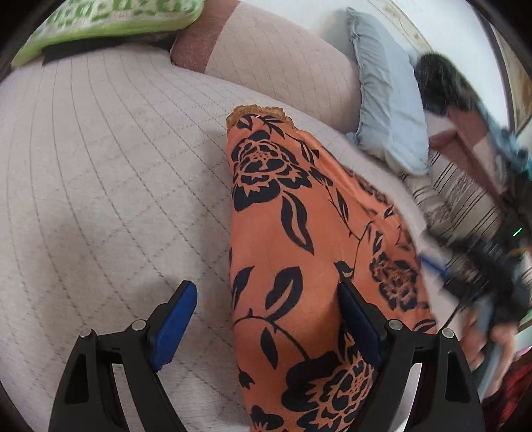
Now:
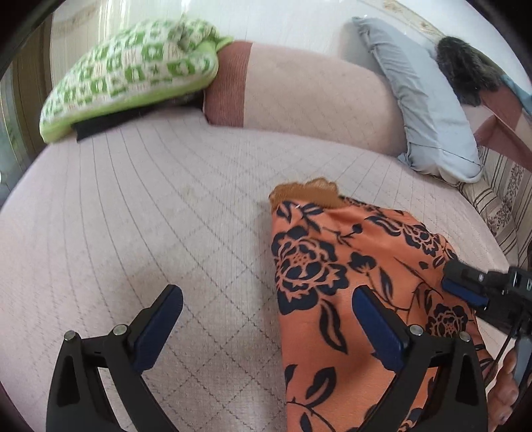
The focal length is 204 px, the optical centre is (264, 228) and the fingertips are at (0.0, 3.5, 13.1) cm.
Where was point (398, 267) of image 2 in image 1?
[352, 201]
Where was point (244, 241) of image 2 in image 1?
[186, 160]
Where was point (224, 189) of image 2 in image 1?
[174, 116]
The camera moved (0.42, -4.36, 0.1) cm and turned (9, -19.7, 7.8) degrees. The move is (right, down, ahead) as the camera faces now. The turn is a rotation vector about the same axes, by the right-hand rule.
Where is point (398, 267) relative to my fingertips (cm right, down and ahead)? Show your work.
Same point in image 1: (352, 201)
Lens distortion: too large to triangulate
Depth ≈ 14.9 cm
Right of the camera ≈ 11.7 cm
Down from the camera ≈ 3.4 cm
From the fingertips = (right, down, depth) - fingertips = (11.7, 3.4, 14.9) - (0.0, 3.5, 13.1) = (11.7, -0.1, 1.8) cm
Would closing now pinch that exact spot? no
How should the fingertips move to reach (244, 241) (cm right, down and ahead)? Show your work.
Same point in image 1: (186, 160)
Lens distortion: too large to triangulate
Depth ≈ 21.2 cm
Right of the camera = (x - centre x) · depth / focal length = (244 - 264) · 21.2 / 204 = -2.1 cm
Down from the camera = (y - centre y) · depth / focal length = (241 - 228) · 21.2 / 204 = 1.4 cm
From the fingertips = (right, down, depth) - fingertips = (-2.1, 1.4, 21.2) - (0.0, 3.5, 13.1) = (-2.1, -2.1, 8.1) cm
Would closing now pinch that exact spot? no
